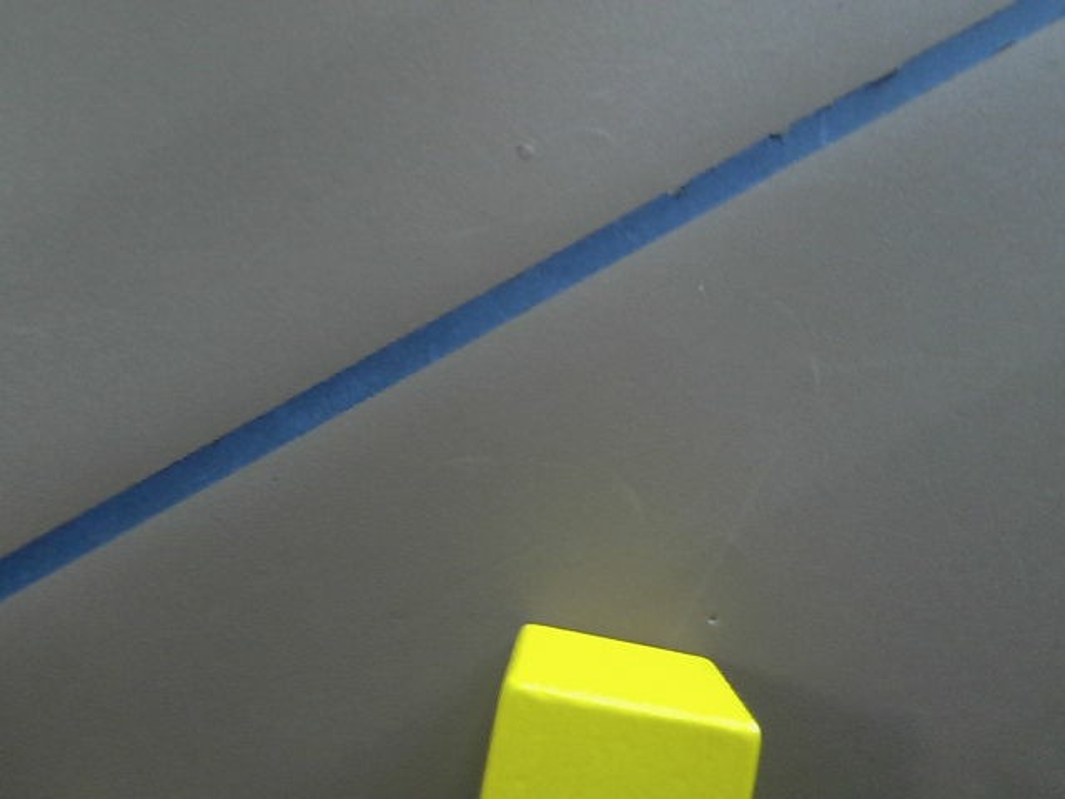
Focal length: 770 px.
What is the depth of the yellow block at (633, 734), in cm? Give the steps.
Physical size ~ 5.0 cm
Opposite edges: (498, 709), (758, 757)
Apparent size = sqrt((758 - 498)**2 + (757 - 709)**2) = 264 px
Distance = focal length * physical size / apparent size = 770 * 5.0 / 264 = 14.6 cm
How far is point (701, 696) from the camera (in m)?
0.158
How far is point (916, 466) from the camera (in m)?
0.195
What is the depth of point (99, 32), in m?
0.207
